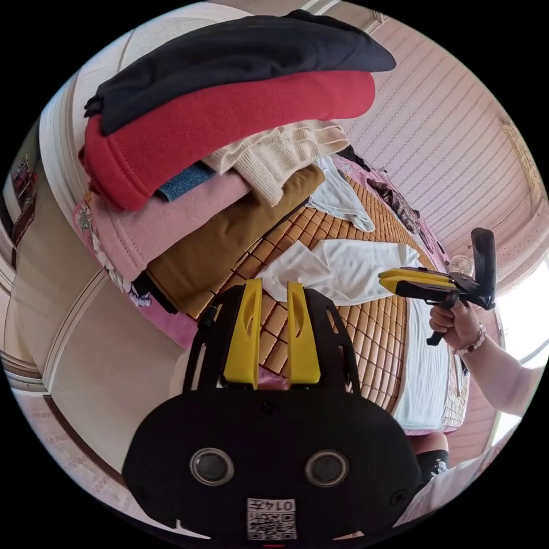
At what distance from the camera does the surface at (231, 238) appear? Roughly is fine. Reply in plain English.
The z-distance from the camera to the surface at (231, 238) is 15 centimeters.

I need to know which is nearer the camera, the surface at (306, 325) or the surface at (314, 144). Reply in plain English.
For the surface at (306, 325) versus the surface at (314, 144), closer to the camera is the surface at (306, 325).

From the camera's point of view, is the surface at (246, 160) more than 7 centimeters away?
Yep

17 centimeters — is the surface at (277, 261) closer than that to the camera?
Nope

Is distance camera to the surface at (370, 156) smaller than 70 centimeters?
Nope

distance from camera to the surface at (393, 404)? Roughly is fine. Reply in plain English.
The depth of the surface at (393, 404) is 21 centimeters.

Distance between the surface at (246, 160) and the surface at (277, 261) please
Roughly is fine. Reply in plain English.
A straight line from the surface at (246, 160) to the surface at (277, 261) would be 14 centimeters long.

Estimate the true distance between the surface at (231, 238) and the surface at (314, 144). Roughly is fine. Reply in plain English.
The distance of the surface at (231, 238) from the surface at (314, 144) is about 15 centimeters.

